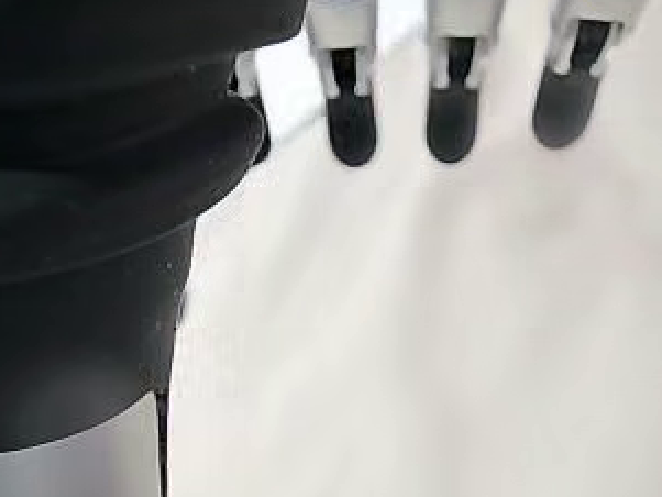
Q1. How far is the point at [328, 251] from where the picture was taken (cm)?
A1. Estimated at 39.4cm.

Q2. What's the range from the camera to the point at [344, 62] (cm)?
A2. Looks like 15.2cm.

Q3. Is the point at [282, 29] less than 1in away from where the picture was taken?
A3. No

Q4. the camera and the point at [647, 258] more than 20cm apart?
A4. Yes

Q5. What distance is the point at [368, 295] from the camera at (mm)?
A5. I'd say 364mm.

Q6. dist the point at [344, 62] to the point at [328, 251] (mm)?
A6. My estimate is 246mm.

